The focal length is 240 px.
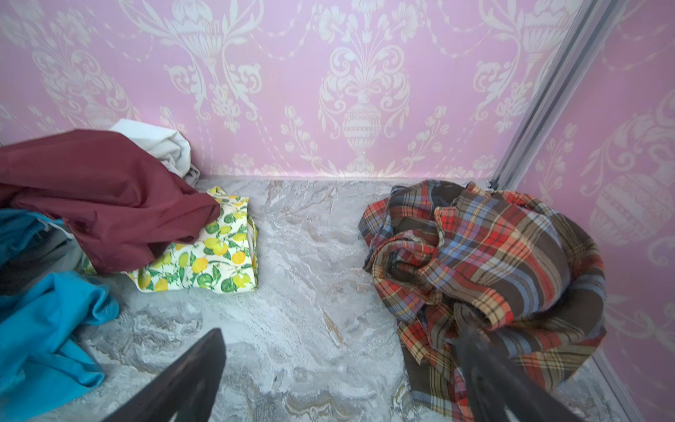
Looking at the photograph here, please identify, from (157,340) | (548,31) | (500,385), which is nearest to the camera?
(500,385)

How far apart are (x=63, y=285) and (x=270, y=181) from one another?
346 millimetres

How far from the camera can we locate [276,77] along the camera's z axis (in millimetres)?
433

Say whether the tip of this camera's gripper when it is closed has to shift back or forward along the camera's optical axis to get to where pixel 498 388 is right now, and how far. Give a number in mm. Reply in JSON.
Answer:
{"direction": "back", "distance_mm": 23}

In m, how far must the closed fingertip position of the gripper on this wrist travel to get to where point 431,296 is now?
0.24

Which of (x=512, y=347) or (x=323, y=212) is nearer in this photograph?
(x=512, y=347)

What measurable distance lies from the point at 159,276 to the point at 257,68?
364mm

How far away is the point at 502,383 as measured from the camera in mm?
69

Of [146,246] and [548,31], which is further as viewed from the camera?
[548,31]

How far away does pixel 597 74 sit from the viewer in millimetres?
351

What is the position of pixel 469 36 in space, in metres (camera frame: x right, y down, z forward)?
(0.209, -0.252, 0.377)

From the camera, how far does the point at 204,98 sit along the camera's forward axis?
466mm

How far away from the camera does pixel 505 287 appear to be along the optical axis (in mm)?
207

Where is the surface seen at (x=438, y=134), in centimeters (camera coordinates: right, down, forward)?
(20.7, -13.7, 49.0)

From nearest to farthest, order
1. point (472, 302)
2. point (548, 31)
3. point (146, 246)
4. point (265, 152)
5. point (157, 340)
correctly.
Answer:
point (472, 302)
point (157, 340)
point (146, 246)
point (548, 31)
point (265, 152)

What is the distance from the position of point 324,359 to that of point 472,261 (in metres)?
0.21

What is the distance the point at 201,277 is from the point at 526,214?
428 mm

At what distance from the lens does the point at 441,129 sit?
1.581 ft

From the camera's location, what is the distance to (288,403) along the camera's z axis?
0.27 metres

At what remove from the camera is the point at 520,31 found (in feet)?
1.21

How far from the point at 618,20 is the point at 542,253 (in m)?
0.34

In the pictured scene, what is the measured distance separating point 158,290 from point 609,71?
723 mm

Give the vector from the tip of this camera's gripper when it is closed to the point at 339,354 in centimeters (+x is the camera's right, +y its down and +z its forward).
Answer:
(0.2, 12.7, 20.8)

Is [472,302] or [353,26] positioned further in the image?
[353,26]

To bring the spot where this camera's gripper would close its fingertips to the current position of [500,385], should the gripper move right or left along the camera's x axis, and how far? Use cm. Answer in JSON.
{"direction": "right", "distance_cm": 4.9}

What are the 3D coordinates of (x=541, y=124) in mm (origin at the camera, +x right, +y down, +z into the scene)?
(371, -138, 433)

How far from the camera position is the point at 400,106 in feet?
1.50
